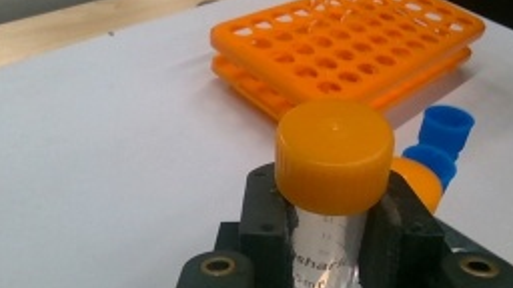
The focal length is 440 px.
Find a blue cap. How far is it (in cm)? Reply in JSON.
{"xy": [449, 123], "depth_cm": 14.5}
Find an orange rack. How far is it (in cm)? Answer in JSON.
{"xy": [359, 49], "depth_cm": 34.5}
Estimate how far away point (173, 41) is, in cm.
39.9
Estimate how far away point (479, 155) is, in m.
0.345
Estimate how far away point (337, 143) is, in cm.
8.3
